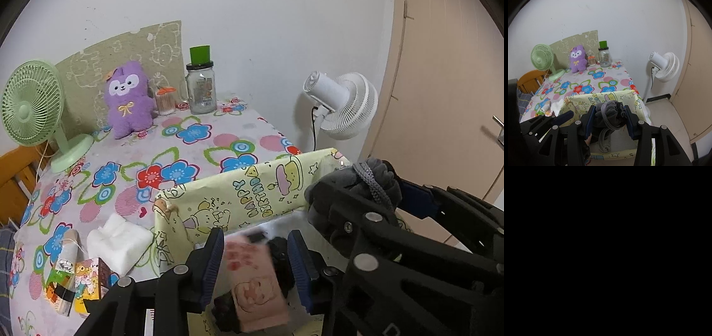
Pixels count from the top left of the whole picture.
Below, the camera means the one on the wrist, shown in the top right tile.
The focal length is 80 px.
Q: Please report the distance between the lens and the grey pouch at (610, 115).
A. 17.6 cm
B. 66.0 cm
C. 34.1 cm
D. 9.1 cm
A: D.
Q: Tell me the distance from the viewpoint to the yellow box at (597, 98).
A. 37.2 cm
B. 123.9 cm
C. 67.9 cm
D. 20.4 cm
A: D.
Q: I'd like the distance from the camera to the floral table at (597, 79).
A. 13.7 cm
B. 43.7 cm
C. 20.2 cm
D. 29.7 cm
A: B.
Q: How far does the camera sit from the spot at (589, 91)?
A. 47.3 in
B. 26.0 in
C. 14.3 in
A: C.
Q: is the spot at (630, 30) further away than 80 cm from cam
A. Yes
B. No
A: B.
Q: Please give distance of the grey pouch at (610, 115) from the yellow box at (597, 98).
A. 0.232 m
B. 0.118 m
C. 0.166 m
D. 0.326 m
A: B.
